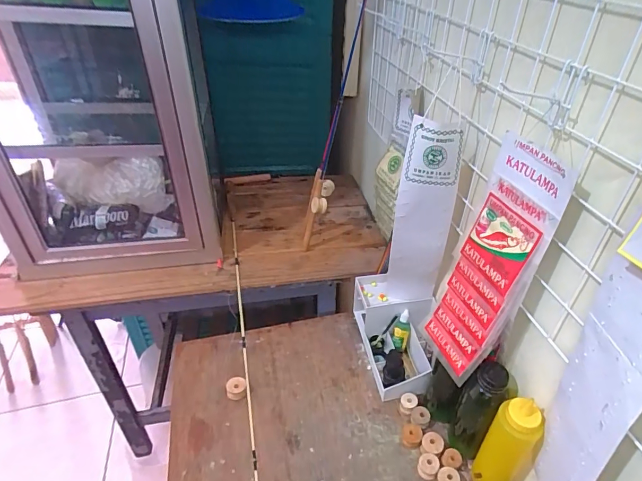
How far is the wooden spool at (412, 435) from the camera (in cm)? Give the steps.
Edges: (411, 422), (411, 447)
True size ≈ 4.2 cm
Apparent size = 447 - 422 = 25 px
Focal length ≈ 400 px
Depth = focal length · true size / apparent size = 400 · 4.2 / 25 = 67.2 cm
